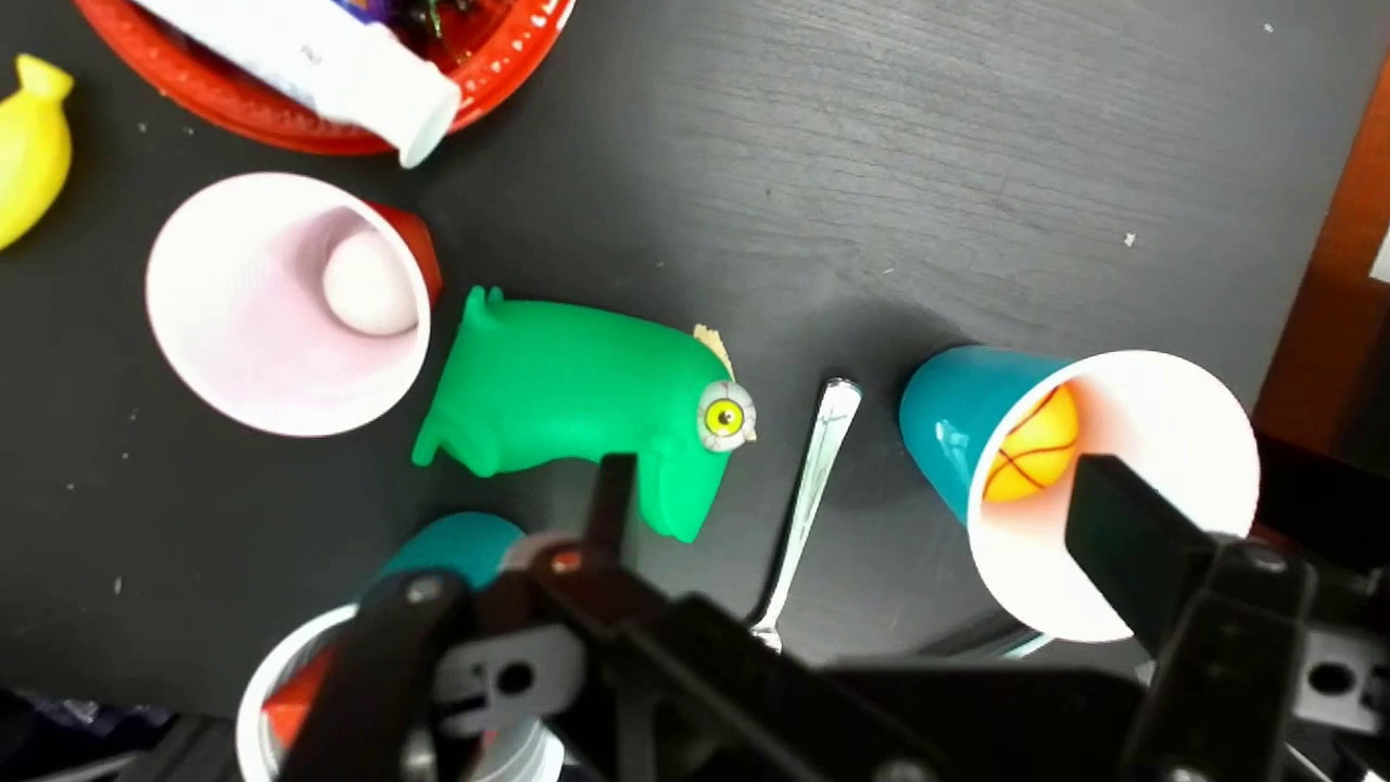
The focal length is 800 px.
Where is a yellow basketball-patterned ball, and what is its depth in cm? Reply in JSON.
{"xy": [1031, 445], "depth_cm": 31.2}
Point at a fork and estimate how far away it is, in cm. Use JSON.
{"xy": [809, 477], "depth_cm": 36.6}
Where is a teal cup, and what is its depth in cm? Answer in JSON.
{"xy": [967, 423], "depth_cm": 28.0}
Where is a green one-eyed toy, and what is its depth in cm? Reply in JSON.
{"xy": [554, 379], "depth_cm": 28.9}
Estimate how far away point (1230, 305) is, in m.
0.373
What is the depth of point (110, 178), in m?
0.313
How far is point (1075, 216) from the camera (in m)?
0.356
